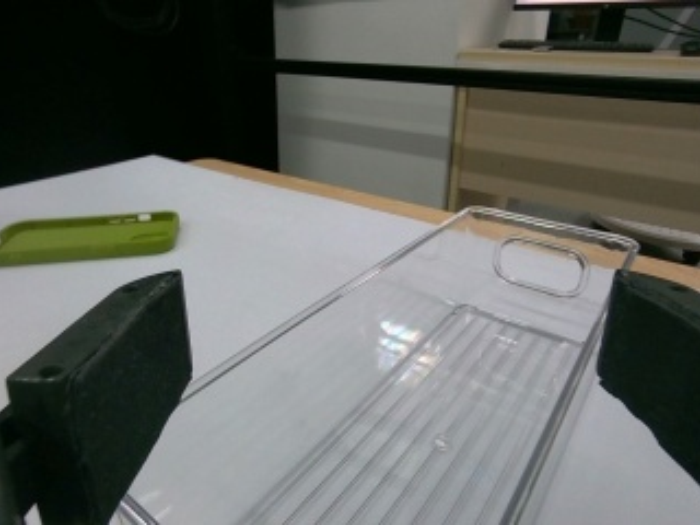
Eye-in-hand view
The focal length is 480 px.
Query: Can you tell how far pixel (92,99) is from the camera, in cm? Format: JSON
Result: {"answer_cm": 136.1}
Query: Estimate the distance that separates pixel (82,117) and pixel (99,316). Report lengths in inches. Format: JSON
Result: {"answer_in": 60.2}
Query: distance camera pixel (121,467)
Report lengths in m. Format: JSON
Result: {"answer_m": 0.070}
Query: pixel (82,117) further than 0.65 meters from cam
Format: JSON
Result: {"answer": true}
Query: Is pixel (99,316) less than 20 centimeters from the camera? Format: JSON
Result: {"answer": true}
